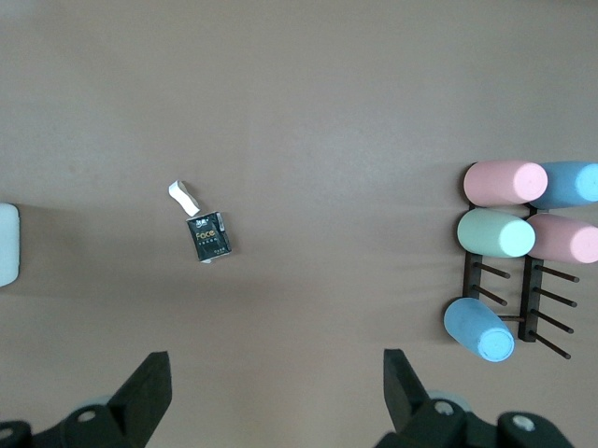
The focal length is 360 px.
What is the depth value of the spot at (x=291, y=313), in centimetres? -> 63.9 cm
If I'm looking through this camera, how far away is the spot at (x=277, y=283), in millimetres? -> 635 mm
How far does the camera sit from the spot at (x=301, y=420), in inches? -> 25.8 in
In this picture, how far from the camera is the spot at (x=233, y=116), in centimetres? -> 60.9 cm
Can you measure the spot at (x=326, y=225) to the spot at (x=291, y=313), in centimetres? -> 16.7 cm
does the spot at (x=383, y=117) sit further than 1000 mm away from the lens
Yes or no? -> No
